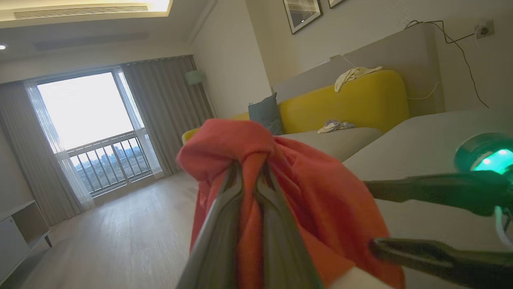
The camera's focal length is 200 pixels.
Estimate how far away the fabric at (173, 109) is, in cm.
361.2
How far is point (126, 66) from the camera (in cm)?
318.0
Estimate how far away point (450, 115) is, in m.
0.902
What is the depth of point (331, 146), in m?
1.059
